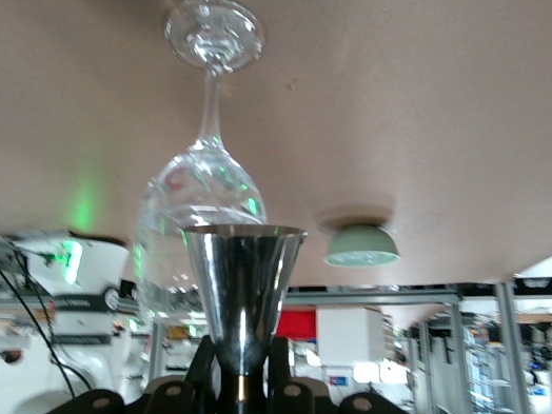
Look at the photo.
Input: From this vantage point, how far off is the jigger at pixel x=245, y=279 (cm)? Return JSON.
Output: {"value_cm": 11.8}
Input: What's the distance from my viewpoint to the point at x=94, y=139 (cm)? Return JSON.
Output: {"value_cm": 43.2}
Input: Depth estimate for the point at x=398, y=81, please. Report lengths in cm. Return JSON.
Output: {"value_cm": 34.2}
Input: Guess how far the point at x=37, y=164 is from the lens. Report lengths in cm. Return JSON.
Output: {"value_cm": 49.1}
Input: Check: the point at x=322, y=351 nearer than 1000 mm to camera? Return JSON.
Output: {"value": false}
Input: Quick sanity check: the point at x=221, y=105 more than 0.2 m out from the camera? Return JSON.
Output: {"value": true}
